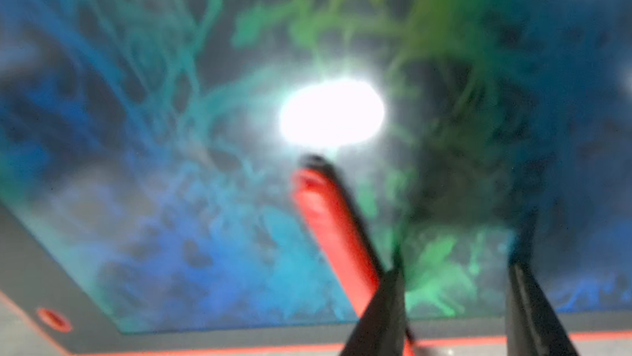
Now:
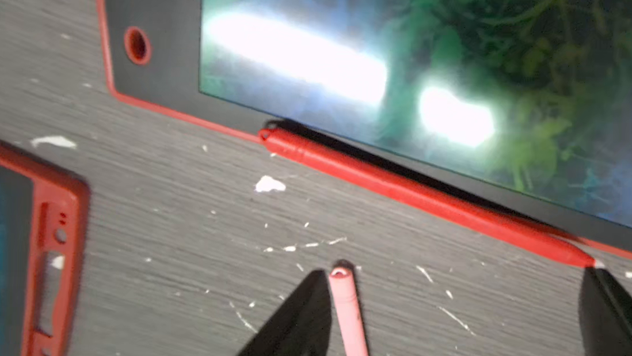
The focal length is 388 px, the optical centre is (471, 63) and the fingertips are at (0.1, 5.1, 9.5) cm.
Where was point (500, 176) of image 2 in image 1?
[422, 309]
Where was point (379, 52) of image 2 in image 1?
[225, 251]
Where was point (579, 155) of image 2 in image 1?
[489, 264]
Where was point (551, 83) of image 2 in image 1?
[402, 212]
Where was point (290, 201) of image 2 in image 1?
out of view
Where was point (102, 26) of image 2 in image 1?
[20, 314]
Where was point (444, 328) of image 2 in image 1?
out of view
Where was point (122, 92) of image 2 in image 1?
[76, 353]
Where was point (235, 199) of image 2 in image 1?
out of view
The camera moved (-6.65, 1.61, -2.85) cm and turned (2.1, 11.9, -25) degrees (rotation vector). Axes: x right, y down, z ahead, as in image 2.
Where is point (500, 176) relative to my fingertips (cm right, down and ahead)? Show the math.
In image 1: (422, 309)
Lens distortion: small
Without the rotation = (422, 309) rotated by (-2.1, -11.9, 25) degrees = (221, 283)
Shift in x = 221 - 500 = -279 px
Pixels from centre = 221 - 471 = -250 px
Depth = (focal length * move right - pixels from centre * move ahead) / shift = (388 * (-6.65) - (-250) * (-2.85)) / (-279) = (-2580.2 - 712.5) / (-279) = -3292.7 / (-279) = 11.8 cm
Right of the camera ~ 0.9 cm
Down from the camera ~ 3.2 cm
Offset = (right, down, depth) - fingertips = (0.9, 3.2, 11.8) - (0.1, 5.1, 9.5) = (0.8, -1.9, 2.3) cm
Between the fingers? no
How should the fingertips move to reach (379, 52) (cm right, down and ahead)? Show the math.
In image 1: (225, 251)
Lens distortion: small
Without the rotation = (225, 251) rotated by (-2.1, -11.9, 25) degrees = (11, 140)
Shift in x = 11 - 379 = -368 px
Pixels from centre = 11 - 471 = -460 px
Depth = (focal length * move right - pixels from centre * move ahead) / shift = (388 * (-6.65) - (-460) * (-2.85)) / (-368) = (-2580.2 - 1311) / (-368) = -3891.2 / (-368) = 10.6 cm
Right of the camera = (x - centre x) * depth / focal length = (379 - 471) * 10.6 / 388 = -2.5 cm
Down from the camera = (y - centre y) * depth / focal length = (52 - 63) * 10.6 / 388 = -0.3 cm
Offset = (right, down, depth) - fingertips = (-2.5, -0.3, 10.6) - (0.1, 5.1, 9.5) = (-2.6, -5.4, 1.1) cm
Between the fingers? no
